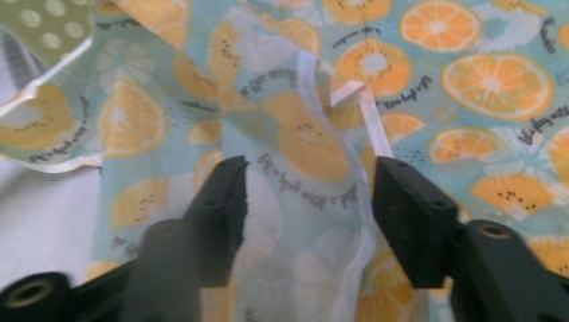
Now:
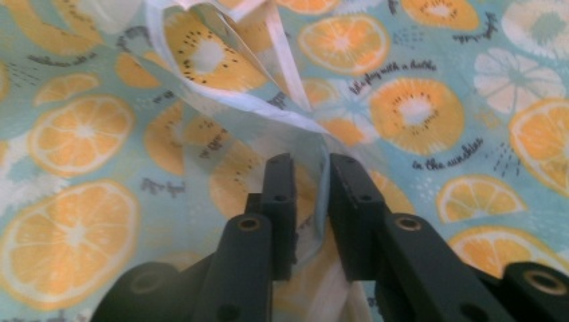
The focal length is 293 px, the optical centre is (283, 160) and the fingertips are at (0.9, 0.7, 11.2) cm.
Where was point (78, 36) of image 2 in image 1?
[220, 86]
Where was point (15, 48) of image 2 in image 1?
[172, 96]
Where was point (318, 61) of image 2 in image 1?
[472, 105]
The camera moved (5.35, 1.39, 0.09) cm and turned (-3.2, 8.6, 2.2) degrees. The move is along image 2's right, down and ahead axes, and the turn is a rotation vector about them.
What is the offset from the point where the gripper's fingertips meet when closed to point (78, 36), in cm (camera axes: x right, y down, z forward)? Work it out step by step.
In image 1: (220, 86)
Lens distortion: small
Corrected for the turn = (220, 86) rotated by (3.2, -8.6, -2.2) degrees = (167, 68)
Disparity in x = 167 - 78 = 89 px
Pixels from centre = 167 - 283 = -116 px
Depth = (focal length · move right - pixels from centre · move ahead) / disparity = (293 · 5.35 - (-116) · 0.09) / 89 = (1567.55 - (-10.44)) / 89 = 1577.99 / 89 = 17.7 cm
Right of the camera ≈ -12.5 cm
Down from the camera ≈ -7.6 cm
From the fingertips = (right, down, depth) - fingertips = (-12.5, -7.6, 17.7) - (0.9, 0.7, 11.2) = (-13.4, -8.3, 6.5) cm
Between the fingers? no
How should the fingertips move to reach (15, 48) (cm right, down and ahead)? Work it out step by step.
In image 1: (172, 96)
Lens distortion: small
Corrected for the turn = (172, 96) rotated by (3.2, -8.6, -2.2) degrees = (113, 79)
Disparity in x = 113 - 15 = 98 px
Pixels from centre = 113 - 283 = -170 px
Depth = (focal length · move right - pixels from centre · move ahead) / disparity = (293 · 5.35 - (-170) · 0.09) / 98 = (1567.55 - (-15.3)) / 98 = 1582.85 / 98 = 16.2 cm
Right of the camera ≈ -15.0 cm
Down from the camera ≈ -6.2 cm
From the fingertips = (right, down, depth) - fingertips = (-15.0, -6.2, 16.2) - (0.9, 0.7, 11.2) = (-15.9, -6.9, 5.0) cm
Between the fingers? no
